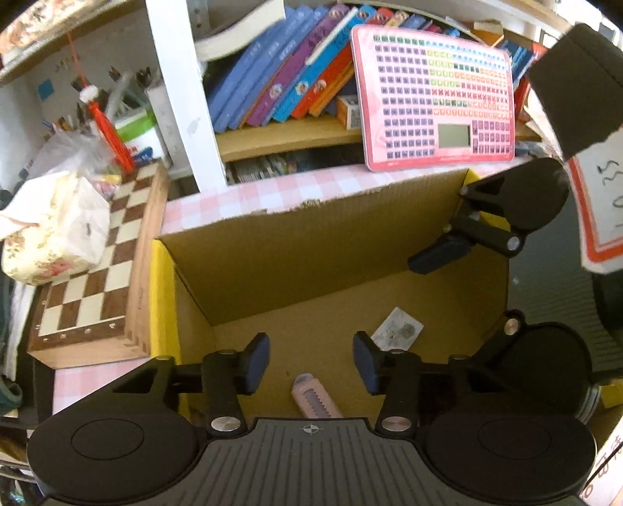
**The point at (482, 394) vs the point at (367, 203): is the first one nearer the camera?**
Yes

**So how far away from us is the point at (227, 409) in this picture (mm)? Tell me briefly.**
Estimated at 66 mm.

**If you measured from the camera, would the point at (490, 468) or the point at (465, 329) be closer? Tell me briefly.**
Closer: the point at (490, 468)

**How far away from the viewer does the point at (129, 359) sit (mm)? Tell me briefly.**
230 mm.

